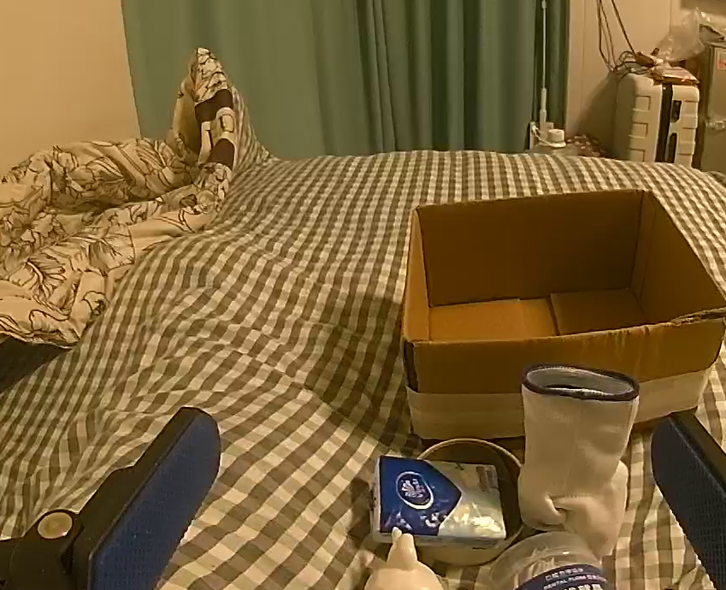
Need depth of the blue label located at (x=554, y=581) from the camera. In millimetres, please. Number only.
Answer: 221
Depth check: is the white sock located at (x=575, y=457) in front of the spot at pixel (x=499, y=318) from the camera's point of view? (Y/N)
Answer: Y.
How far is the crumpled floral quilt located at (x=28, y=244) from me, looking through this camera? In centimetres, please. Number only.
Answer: 57.1
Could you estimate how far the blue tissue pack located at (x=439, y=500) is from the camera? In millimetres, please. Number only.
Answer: 274
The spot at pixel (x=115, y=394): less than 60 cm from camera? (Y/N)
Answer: Y.
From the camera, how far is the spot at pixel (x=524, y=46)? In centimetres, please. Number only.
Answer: 207.3
